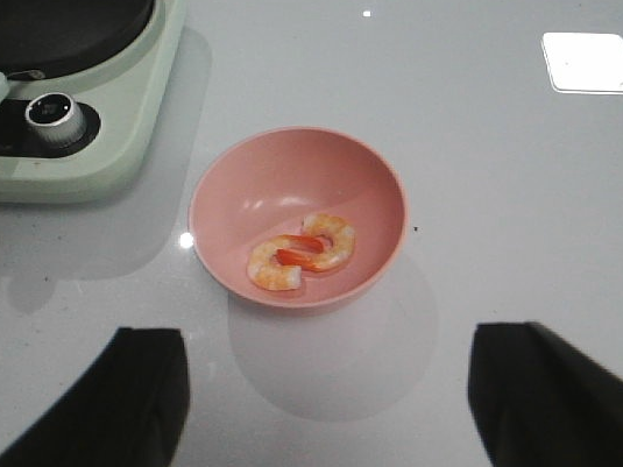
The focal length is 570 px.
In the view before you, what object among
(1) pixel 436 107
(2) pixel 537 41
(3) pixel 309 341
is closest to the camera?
(3) pixel 309 341

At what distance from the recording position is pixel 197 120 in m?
0.48

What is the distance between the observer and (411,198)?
1.417ft

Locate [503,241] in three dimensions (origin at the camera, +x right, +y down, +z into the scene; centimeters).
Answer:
(13.7, 0.6, 41.1)

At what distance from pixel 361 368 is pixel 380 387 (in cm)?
1.6

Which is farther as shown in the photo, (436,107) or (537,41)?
(537,41)

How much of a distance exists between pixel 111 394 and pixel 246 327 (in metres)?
0.29

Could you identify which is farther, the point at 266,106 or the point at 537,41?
the point at 537,41

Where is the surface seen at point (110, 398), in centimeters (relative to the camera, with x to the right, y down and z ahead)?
(-3.1, 2.5, 8.9)

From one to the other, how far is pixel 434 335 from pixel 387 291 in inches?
1.68

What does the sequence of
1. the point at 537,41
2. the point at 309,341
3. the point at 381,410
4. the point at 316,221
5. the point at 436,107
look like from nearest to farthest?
the point at 381,410 < the point at 309,341 < the point at 316,221 < the point at 436,107 < the point at 537,41

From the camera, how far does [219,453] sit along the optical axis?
1.112ft

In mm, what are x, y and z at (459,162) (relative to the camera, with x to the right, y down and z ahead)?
(117, -56, 450)

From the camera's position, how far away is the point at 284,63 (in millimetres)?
513

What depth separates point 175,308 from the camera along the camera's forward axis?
38.9 cm

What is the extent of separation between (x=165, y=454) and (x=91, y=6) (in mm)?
459

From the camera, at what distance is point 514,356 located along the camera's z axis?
0.325 feet

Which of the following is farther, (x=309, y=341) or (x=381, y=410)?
(x=309, y=341)

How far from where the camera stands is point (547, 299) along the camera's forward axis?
0.39m

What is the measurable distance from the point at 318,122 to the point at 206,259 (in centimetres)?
18.3

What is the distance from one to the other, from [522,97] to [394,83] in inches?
4.30

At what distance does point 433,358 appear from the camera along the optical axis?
0.37 m

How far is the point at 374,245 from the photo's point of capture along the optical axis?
14.97 inches
